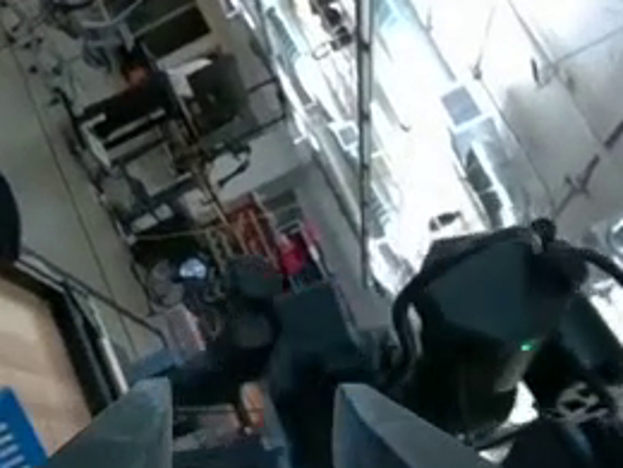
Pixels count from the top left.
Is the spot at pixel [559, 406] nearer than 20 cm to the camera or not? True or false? False
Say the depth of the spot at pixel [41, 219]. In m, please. 3.361 m
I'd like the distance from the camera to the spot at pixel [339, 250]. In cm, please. 472.4 cm
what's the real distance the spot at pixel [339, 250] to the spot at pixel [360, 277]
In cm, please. 20.2 cm
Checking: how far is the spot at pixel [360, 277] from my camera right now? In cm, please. 471.5 cm
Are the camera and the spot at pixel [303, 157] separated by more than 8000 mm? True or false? False
